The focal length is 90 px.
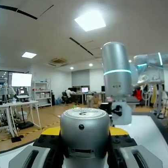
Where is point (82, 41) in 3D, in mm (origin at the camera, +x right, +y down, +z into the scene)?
(-78, -1482, 2727)

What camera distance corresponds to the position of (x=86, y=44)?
113.78 inches

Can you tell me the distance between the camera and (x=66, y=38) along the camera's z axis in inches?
96.48

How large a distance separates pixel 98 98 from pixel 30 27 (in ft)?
15.591

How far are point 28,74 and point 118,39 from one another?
9.823 feet

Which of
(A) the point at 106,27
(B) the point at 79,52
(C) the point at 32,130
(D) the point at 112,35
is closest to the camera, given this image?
(C) the point at 32,130

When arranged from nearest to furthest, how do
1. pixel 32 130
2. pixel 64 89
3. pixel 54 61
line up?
1. pixel 32 130
2. pixel 54 61
3. pixel 64 89

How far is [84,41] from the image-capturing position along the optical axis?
8.952 feet

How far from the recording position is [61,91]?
5590mm

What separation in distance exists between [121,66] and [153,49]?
3799mm

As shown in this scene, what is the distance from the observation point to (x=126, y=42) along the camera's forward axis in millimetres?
2542

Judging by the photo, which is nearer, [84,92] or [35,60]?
[35,60]

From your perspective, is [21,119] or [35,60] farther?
[35,60]

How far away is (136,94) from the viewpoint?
391.9 cm

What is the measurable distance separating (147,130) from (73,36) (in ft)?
9.130

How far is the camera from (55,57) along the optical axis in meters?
3.847

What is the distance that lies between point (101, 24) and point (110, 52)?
2048 mm

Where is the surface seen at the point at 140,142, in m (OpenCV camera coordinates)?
(0.259, 0.263, 0.258)

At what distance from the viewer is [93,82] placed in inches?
211.72

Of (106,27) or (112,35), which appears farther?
(112,35)

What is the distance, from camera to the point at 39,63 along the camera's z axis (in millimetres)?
4428

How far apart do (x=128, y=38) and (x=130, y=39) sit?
0.085 metres

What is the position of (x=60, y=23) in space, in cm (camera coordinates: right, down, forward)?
(-60.7, -155.7, 170.5)
